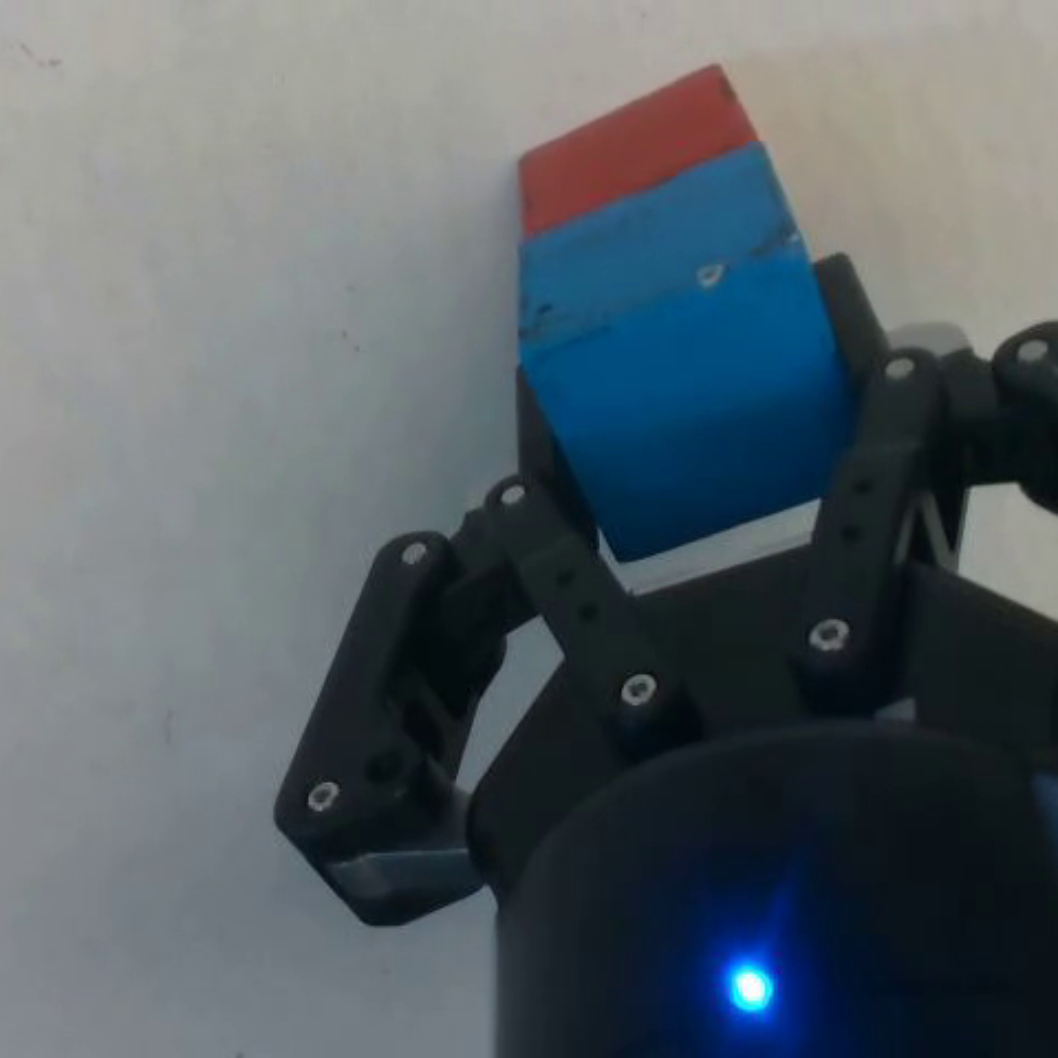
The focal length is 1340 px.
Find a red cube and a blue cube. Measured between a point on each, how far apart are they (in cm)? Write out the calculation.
Red cube: at (629, 144), depth: about 27.5 cm
Blue cube: at (682, 355), depth: about 20.0 cm
Difference across the image: about 5.4 cm
Depth difference = 27.5 - 20.0 = 7.5 cm
Straight-line distance = sqrt(difference across the image^2 + depth difference^2) = sqrt(5.4^2 + 7.5^2) = 9.2 cm
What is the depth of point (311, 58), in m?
0.293
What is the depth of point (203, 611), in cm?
38.2
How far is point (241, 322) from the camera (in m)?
0.329
